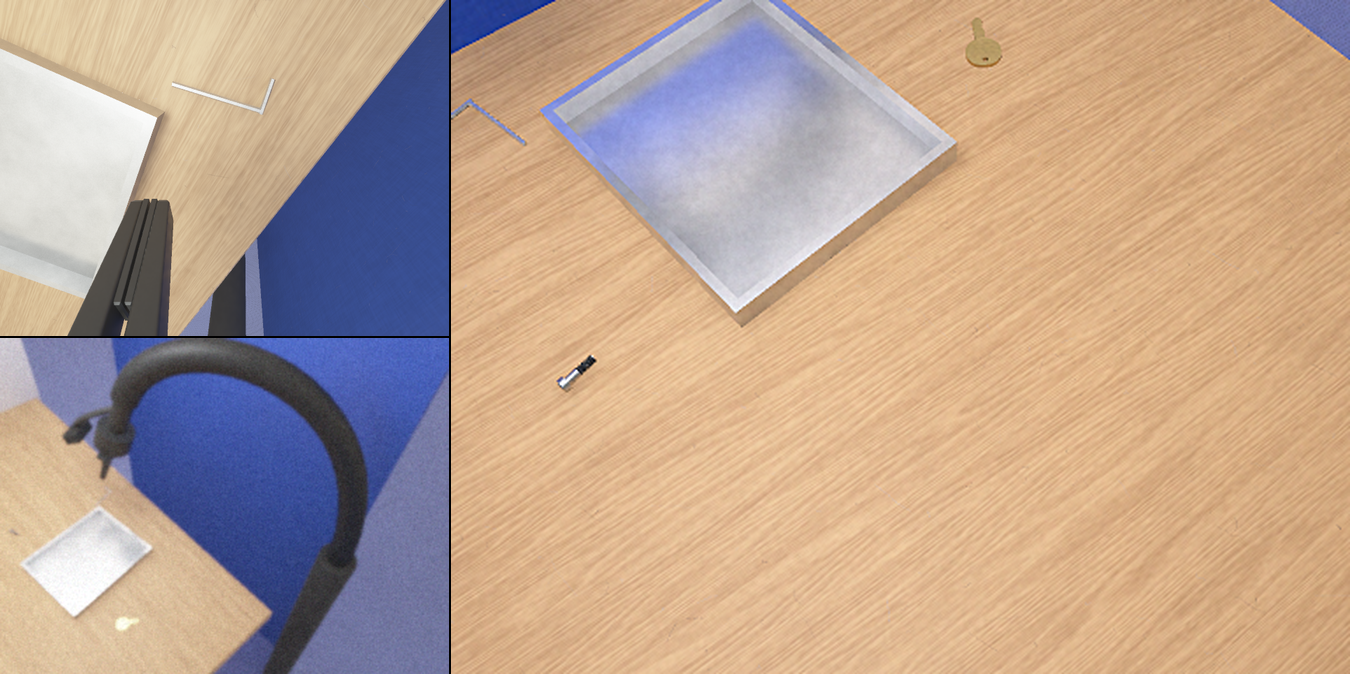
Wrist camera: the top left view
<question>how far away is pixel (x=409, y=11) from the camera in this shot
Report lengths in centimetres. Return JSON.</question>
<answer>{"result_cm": 15.3}</answer>
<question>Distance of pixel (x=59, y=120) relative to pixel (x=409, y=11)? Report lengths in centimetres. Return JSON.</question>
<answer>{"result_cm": 22.9}</answer>
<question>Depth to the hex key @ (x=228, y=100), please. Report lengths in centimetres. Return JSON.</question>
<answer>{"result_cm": 17.6}</answer>
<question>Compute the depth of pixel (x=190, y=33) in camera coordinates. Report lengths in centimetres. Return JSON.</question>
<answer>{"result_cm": 16.5}</answer>
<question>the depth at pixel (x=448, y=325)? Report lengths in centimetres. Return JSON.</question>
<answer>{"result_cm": 33.9}</answer>
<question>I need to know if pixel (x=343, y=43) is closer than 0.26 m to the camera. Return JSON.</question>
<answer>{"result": true}</answer>
